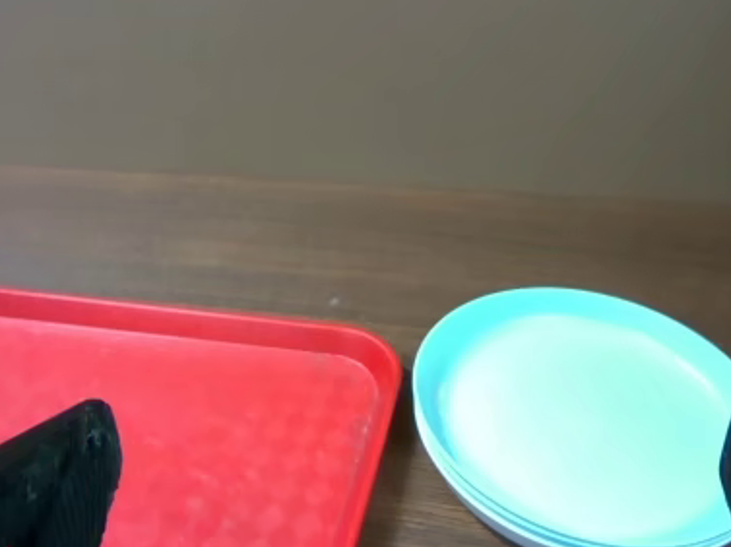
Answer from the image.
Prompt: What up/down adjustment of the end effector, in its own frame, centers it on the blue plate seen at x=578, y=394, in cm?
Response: The gripper should go 17.7 centimetres down.

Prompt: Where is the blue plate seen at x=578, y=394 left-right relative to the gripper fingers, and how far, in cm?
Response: 8.8 centimetres to the right, more or less.

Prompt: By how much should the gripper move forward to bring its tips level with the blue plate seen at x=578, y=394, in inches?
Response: Estimated 8.2 inches.

